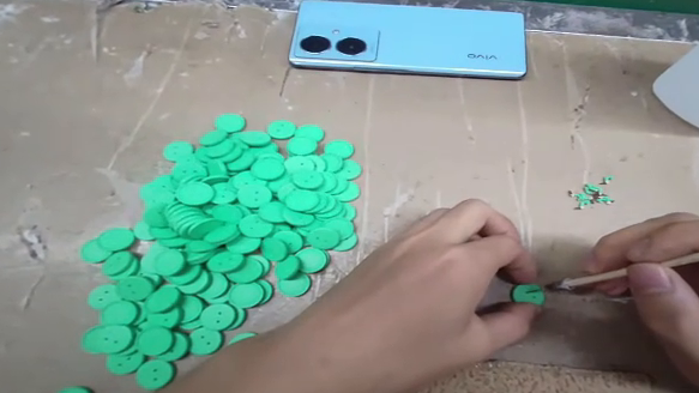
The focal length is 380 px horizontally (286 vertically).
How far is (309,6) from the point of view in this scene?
11.02 inches

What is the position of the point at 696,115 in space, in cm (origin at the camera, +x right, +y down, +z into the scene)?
(22.8, -7.1, 21.6)

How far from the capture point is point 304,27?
271 millimetres

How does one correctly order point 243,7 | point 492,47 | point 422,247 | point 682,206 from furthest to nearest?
point 243,7, point 492,47, point 682,206, point 422,247

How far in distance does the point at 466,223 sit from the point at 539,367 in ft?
0.36

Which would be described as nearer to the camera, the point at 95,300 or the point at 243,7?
the point at 95,300

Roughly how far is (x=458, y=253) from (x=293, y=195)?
0.11 metres

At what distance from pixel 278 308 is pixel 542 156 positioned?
20.1 centimetres

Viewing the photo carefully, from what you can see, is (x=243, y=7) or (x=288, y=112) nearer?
(x=288, y=112)

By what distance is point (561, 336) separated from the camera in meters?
0.19

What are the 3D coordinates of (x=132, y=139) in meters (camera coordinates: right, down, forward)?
(-0.135, -0.047, 0.263)

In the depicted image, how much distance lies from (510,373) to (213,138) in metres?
0.25

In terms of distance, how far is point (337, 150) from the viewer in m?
0.24

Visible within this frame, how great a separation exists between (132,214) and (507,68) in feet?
0.88

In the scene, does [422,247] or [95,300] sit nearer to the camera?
[422,247]

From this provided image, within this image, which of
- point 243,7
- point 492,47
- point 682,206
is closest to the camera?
point 682,206

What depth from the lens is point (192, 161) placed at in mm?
240

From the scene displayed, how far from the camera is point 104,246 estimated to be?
23.1cm

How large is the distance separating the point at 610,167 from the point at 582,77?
92mm

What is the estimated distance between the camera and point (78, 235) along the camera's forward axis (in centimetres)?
24.1

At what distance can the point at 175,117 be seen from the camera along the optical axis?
26.3cm

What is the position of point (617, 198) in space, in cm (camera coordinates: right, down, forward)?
(16.7, 0.2, 21.1)

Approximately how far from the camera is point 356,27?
268 millimetres
